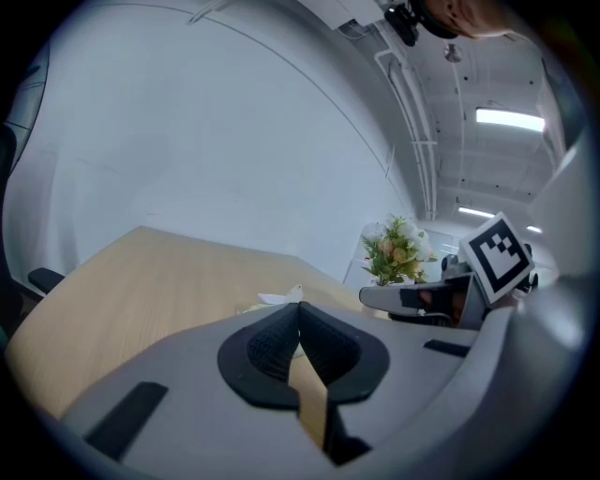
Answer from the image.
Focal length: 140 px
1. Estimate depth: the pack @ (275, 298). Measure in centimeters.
29
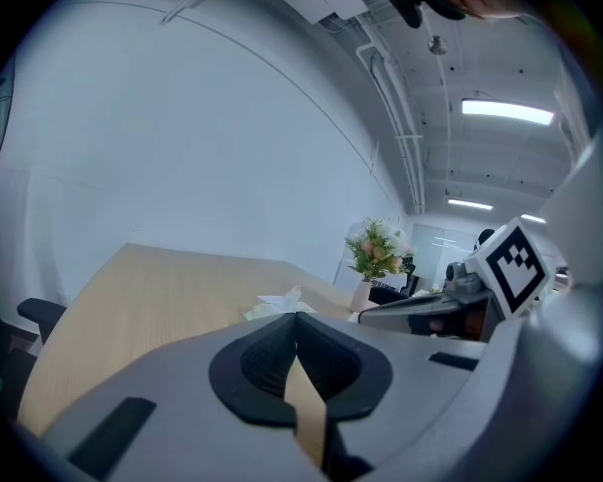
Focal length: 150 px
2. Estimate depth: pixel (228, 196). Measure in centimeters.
76
